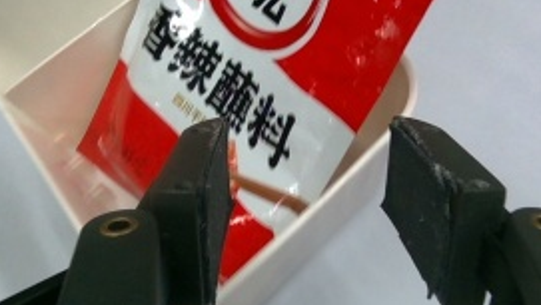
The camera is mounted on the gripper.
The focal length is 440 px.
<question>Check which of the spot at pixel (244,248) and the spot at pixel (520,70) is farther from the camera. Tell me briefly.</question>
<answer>The spot at pixel (520,70) is more distant.</answer>
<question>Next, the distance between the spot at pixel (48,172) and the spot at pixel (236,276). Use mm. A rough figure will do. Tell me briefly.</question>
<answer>It's about 131 mm.</answer>
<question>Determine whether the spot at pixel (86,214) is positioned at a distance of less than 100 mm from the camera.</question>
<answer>No</answer>
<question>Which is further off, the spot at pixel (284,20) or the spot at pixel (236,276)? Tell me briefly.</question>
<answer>The spot at pixel (284,20) is the more distant one.</answer>
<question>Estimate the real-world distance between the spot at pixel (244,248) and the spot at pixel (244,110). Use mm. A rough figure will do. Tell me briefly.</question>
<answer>That's roughly 60 mm.</answer>
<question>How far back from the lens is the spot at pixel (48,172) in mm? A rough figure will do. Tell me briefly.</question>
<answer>Its depth is about 217 mm.</answer>
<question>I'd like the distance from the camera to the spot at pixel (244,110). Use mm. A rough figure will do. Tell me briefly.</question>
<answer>Close to 194 mm.</answer>
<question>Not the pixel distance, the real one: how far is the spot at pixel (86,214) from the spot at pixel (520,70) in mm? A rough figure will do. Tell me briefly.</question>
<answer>approx 250 mm</answer>
